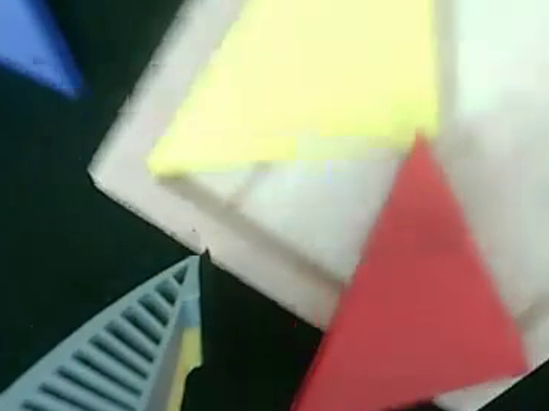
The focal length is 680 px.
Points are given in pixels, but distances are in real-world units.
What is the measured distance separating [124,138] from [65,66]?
0.021 metres

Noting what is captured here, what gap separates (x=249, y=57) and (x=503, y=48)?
5.4 cm

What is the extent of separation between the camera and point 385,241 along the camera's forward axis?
16.4 cm

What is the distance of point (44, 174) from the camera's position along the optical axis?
0.175 m

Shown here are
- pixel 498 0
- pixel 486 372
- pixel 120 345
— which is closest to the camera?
pixel 120 345

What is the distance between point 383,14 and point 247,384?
11.8 cm

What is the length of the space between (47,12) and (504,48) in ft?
0.330

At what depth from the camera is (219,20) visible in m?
0.144

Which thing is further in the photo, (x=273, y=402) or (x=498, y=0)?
(x=273, y=402)

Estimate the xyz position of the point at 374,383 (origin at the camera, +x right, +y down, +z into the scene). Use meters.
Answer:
(0.027, 0.047, 0.185)

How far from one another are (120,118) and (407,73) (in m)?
0.069

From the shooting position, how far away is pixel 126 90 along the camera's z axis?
0.526ft

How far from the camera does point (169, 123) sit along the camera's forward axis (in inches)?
6.21

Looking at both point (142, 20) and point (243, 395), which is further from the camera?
point (243, 395)

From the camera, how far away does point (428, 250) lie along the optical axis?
0.164 meters

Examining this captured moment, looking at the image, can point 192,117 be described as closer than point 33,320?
Yes

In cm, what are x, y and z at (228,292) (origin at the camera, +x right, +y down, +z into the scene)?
(-1.3, 2.4, 18.9)

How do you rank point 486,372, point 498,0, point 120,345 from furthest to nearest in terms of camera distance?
point 486,372
point 498,0
point 120,345

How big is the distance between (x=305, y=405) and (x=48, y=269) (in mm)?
82

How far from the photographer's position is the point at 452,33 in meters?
0.145

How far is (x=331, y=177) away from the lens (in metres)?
0.165

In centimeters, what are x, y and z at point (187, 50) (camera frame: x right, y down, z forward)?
(-1.9, -3.4, 14.8)

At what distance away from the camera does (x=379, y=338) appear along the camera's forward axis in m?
0.178
